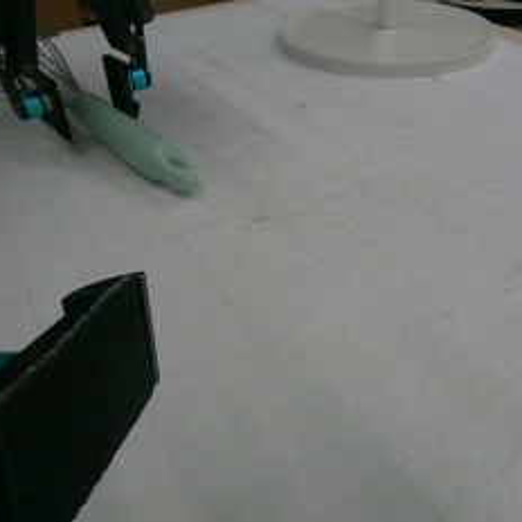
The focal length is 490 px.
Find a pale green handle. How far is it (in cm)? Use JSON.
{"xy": [138, 145], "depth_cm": 28.2}
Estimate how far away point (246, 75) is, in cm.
41.4
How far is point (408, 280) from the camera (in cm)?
22.2
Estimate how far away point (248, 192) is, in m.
0.278
